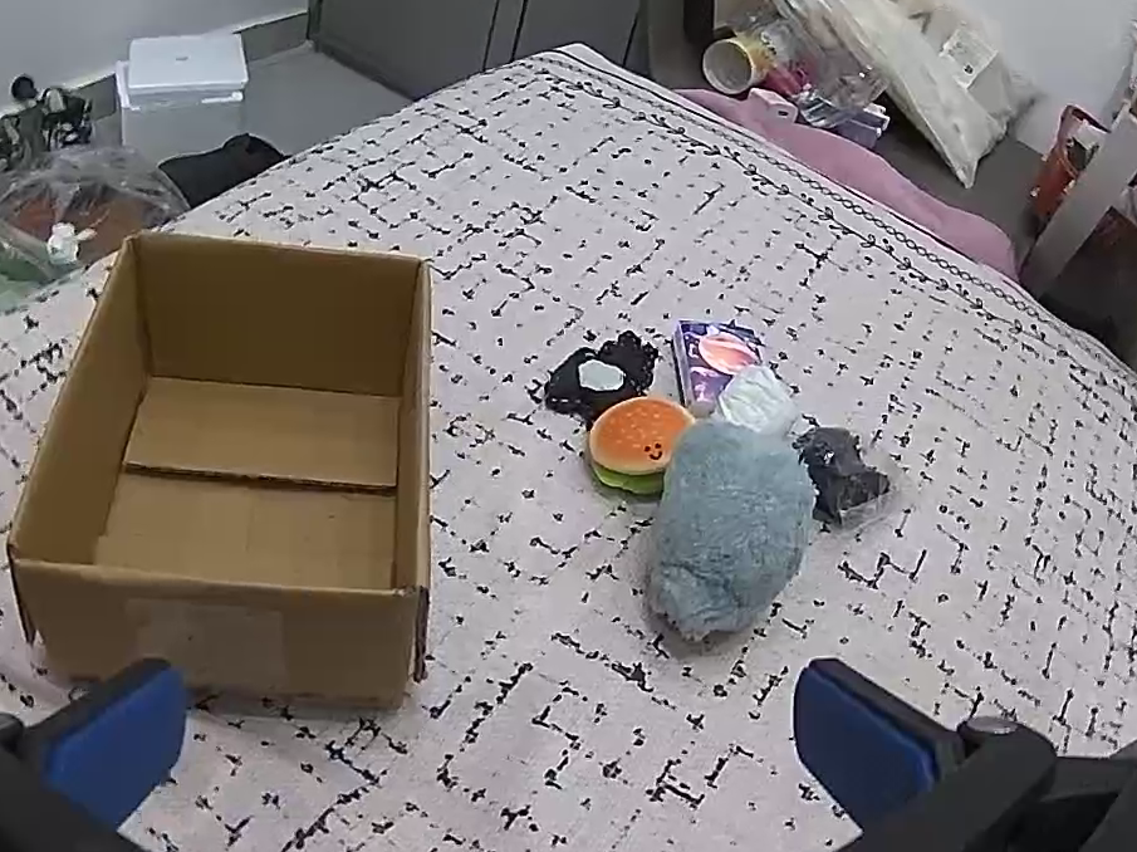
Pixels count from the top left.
In this photo, the way the empty brown cardboard box @ (240, 474) must go, left or right, to reach the purple packet is right.
In the image, the empty brown cardboard box @ (240, 474) is, relative to the burger-shaped toy, on the left.
Horizontally in the image, the blue-grey fluffy plush is, relative to the empty brown cardboard box @ (240, 474), to the right.
The answer for where the purple packet is vertically in the image relative to the blue-grey fluffy plush is up.
